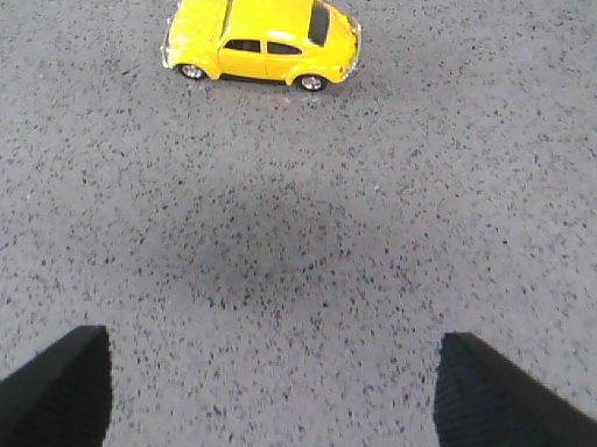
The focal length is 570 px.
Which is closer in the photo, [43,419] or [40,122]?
[43,419]

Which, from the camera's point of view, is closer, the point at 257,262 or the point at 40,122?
the point at 257,262

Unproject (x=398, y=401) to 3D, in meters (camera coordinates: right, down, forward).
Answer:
(0.046, 0.083, 0.269)

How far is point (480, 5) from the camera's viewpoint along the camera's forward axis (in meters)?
0.344

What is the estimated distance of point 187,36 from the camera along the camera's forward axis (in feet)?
1.032

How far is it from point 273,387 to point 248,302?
4.3 centimetres

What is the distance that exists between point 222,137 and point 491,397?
0.249m

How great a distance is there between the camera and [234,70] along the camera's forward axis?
1.050ft

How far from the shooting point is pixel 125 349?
0.281m

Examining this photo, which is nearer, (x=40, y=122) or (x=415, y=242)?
(x=415, y=242)

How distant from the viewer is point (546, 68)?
1.078 feet

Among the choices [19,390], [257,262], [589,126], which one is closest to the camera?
[19,390]

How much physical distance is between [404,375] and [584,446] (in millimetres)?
202

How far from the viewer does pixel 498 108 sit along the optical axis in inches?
12.63

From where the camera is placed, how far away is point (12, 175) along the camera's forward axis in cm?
31.5

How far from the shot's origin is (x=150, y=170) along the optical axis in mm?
314

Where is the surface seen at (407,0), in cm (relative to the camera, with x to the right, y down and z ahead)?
(6.4, -13.2, 34.7)

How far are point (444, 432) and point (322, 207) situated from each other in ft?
0.646

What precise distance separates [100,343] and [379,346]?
0.191m

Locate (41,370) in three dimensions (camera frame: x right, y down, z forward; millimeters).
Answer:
(-41, 24, 90)

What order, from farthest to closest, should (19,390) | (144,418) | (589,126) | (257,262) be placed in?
(589,126), (257,262), (144,418), (19,390)

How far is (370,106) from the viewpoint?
0.324 meters

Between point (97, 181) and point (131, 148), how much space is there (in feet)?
0.085
